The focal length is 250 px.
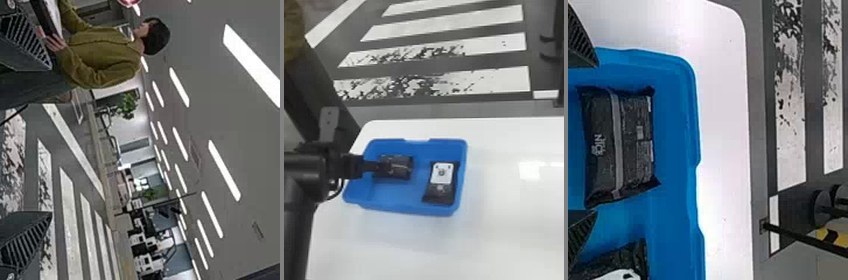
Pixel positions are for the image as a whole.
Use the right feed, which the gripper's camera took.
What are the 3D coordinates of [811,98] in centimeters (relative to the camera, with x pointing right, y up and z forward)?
(85.6, 34.7, 216.8)

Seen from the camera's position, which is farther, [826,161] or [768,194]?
[826,161]

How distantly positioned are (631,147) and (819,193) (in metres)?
2.311

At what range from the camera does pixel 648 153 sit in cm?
28.3

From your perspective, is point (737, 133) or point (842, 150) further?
point (842, 150)

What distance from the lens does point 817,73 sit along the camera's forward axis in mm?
2226

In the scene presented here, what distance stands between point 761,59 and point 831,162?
1.312 m

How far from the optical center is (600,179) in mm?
260

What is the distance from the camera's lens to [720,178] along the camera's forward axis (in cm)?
42.0

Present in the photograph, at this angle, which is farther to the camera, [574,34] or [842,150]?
[842,150]

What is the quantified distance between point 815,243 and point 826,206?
0.930m

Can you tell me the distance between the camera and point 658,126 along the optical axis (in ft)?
1.003

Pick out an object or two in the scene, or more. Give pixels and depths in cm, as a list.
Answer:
- black packet [632,145]: 27.1 cm

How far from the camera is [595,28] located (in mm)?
284

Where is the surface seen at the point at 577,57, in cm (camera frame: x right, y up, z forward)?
(-8.5, 5.4, 15.7)

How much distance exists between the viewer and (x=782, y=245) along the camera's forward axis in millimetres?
1934

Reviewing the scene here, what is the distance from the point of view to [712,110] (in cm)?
40.5

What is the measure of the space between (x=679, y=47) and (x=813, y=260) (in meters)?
2.416
